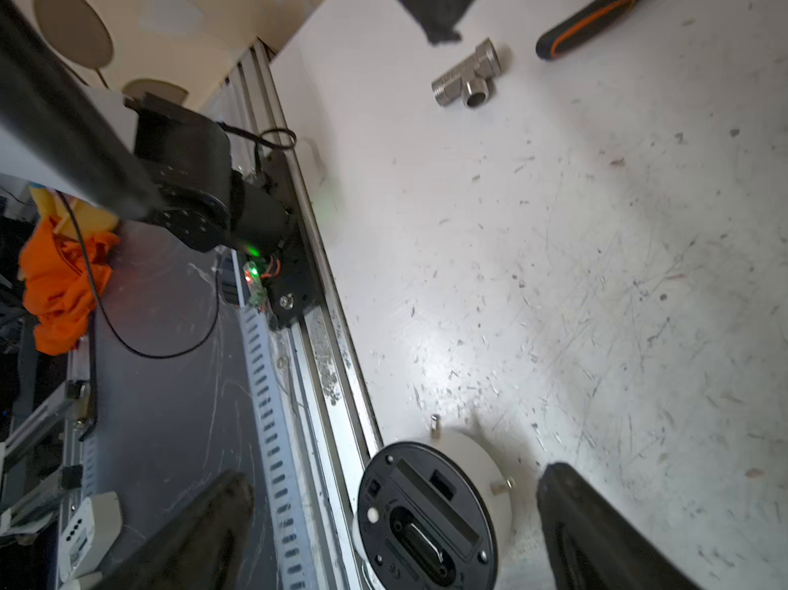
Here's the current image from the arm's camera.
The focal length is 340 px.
What left/right and up/down correction puts the metal tee fitting dead ahead of the jaws? No need to be exact.
Answer:
To aim the arm at the metal tee fitting, jog it 6 centimeters right and 11 centimeters up.
Measured only along the gripper's pointing direction, how far away from the fingertips is the metal tee fitting? No need to be exact.
Answer:
For the fingertips to be even with the metal tee fitting, the arm must advance 25 centimeters.
